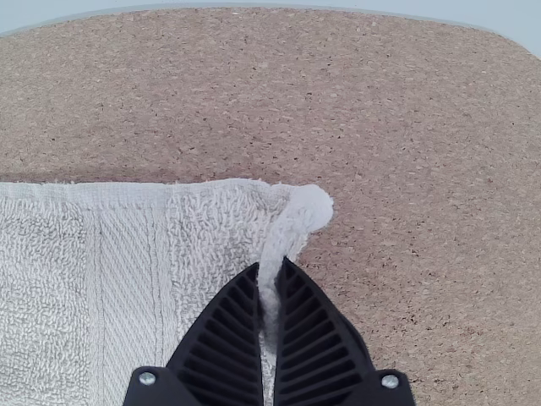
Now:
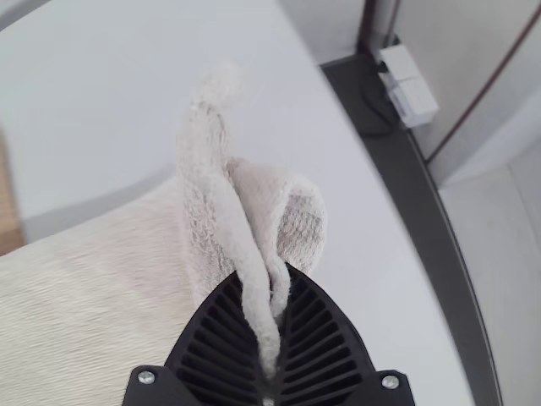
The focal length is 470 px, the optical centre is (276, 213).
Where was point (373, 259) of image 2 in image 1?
out of view
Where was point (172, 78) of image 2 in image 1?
out of view
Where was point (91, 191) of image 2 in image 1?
out of view
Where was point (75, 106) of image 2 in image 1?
out of view
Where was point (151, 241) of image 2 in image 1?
out of view
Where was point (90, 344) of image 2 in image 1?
out of view
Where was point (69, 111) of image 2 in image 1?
out of view
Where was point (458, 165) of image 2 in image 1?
out of view
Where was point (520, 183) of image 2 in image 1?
out of view
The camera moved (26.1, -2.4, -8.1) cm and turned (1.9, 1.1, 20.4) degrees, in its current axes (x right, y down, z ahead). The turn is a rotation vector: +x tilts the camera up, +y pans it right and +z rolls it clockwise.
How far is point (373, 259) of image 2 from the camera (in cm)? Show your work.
In image 1: out of view, so can't triangulate
Depth: about 21.4 cm
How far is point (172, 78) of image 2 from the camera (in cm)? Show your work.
In image 1: out of view, so can't triangulate
Depth: about 22.9 cm
